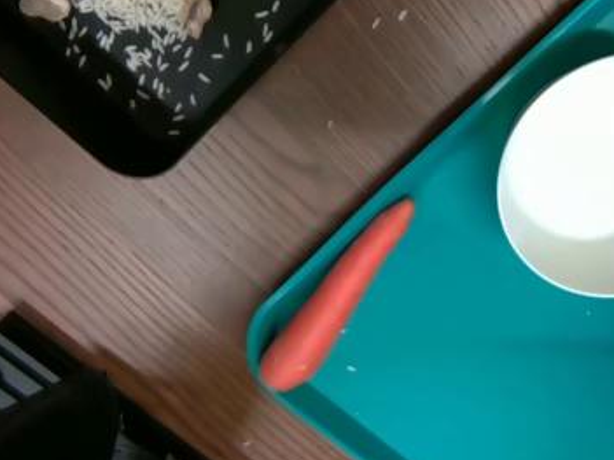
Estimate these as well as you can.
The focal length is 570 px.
Relative to the camera, the point at (67, 177) sits at a depth of 33 cm.
The point at (376, 240) sits 30 cm from the camera.
Comparing how far the point at (200, 51) and the point at (83, 354) are from the camera, the farther is the point at (83, 354).
Relative to the camera, the point at (376, 373) sits at a depth of 36 cm.
The distance between the camera and the point at (420, 364) comes out to 35 cm.
The point at (167, 296) has a depth from the camera of 36 cm.
